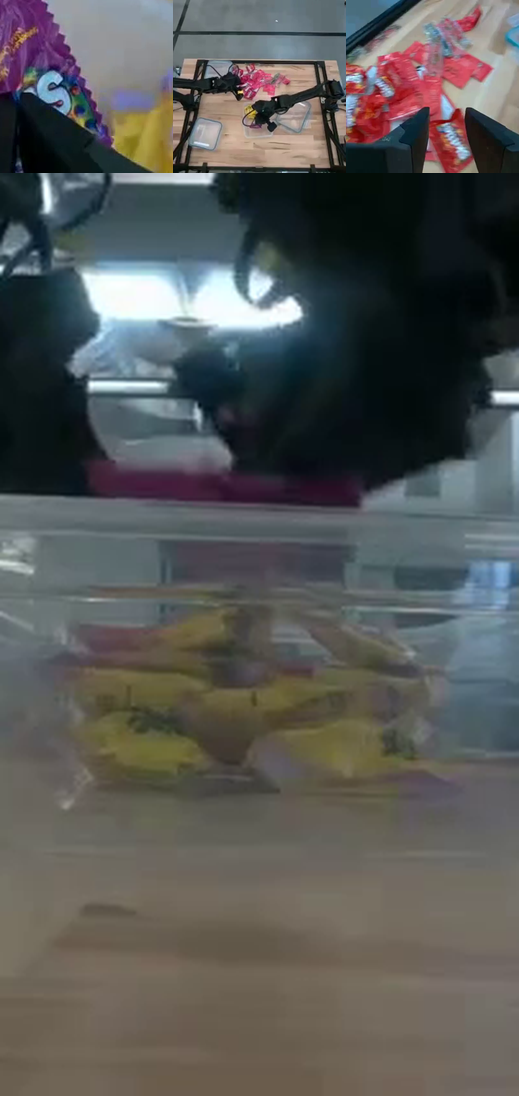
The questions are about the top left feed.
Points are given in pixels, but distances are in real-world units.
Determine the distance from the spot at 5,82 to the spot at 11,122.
About 2.1 cm.
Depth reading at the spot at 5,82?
About 10.0 cm.
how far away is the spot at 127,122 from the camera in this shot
About 21.0 cm.
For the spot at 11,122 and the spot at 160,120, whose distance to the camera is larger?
The spot at 160,120.
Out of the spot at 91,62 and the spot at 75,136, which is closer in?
The spot at 75,136.
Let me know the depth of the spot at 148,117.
About 21.3 cm.
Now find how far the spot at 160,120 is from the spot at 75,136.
About 13.6 cm.
